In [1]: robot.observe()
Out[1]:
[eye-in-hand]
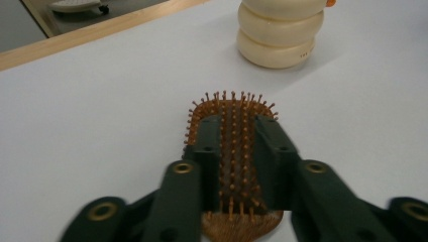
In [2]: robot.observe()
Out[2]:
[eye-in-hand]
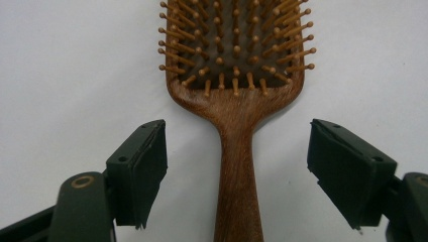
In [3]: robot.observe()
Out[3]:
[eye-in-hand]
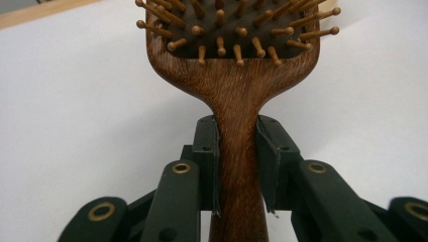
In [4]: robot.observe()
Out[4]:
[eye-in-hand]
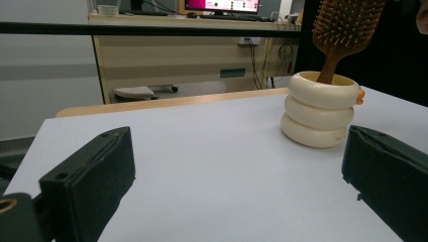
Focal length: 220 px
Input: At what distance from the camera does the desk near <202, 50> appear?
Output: I'd estimate 150 cm.
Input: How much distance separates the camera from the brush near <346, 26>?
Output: Looks like 31 cm.
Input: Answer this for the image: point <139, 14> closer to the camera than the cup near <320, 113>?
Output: no
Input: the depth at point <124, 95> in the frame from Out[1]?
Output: About 27 cm from the camera.
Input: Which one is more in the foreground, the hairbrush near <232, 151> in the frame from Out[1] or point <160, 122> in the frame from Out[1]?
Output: The hairbrush near <232, 151> in the frame from Out[1] sits closer.
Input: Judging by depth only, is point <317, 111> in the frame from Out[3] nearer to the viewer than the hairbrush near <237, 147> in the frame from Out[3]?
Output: no
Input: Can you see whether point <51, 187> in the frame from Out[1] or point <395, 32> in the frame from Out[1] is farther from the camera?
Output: I think point <395, 32> in the frame from Out[1].
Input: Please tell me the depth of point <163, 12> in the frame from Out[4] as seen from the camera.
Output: It's about 168 cm away.
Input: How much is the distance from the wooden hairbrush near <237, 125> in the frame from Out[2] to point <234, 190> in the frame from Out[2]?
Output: 4 cm or so.
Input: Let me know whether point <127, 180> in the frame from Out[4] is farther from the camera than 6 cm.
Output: yes
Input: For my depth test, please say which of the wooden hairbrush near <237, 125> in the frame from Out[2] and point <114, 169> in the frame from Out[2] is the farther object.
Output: The wooden hairbrush near <237, 125> in the frame from Out[2] is the farther one.
